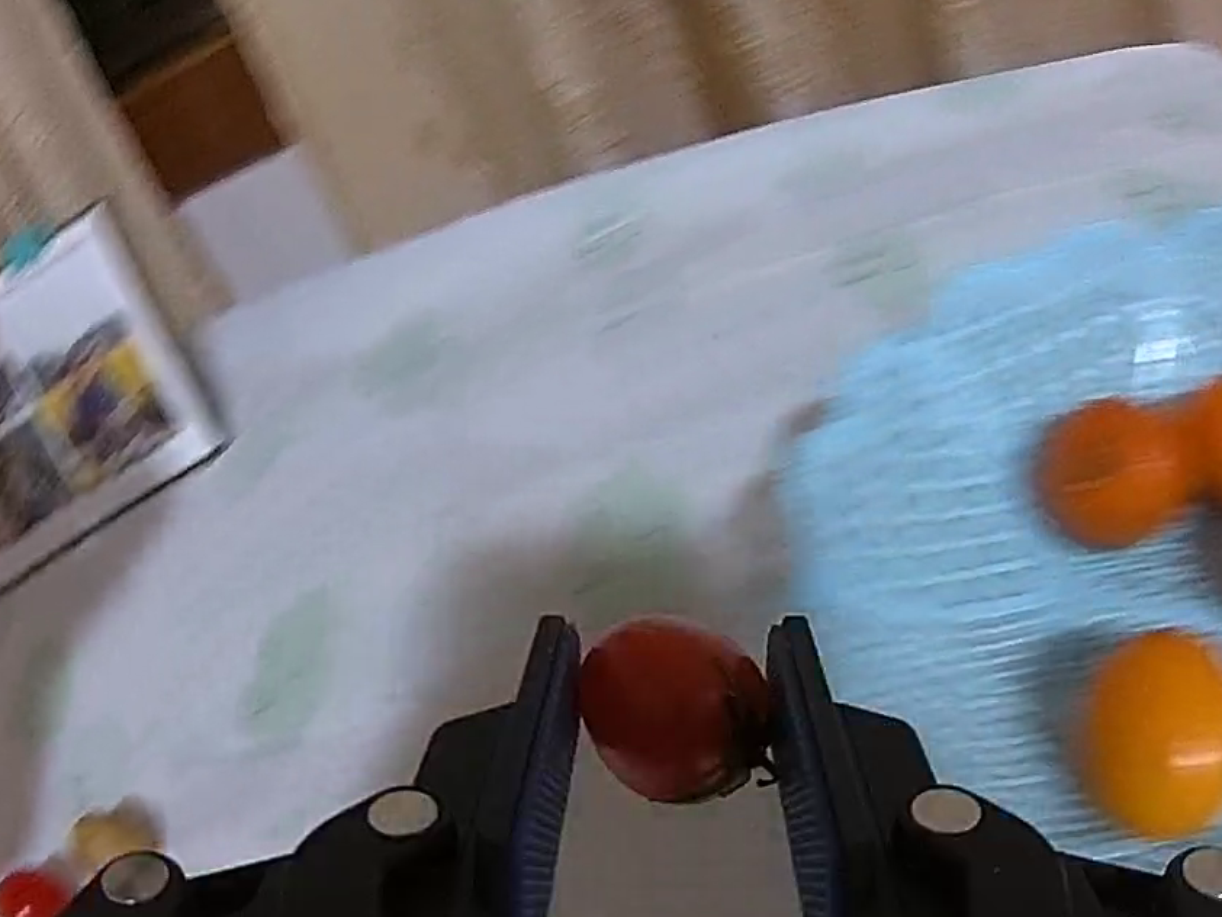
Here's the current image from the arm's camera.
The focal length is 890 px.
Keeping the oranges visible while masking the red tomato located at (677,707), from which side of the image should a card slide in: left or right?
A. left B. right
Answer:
A. left
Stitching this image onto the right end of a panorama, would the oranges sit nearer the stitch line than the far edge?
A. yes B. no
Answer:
B. no
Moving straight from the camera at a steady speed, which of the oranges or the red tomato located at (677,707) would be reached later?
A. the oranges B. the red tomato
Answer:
A. the oranges
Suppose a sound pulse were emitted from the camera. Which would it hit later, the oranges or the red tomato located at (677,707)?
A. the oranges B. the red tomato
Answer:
A. the oranges
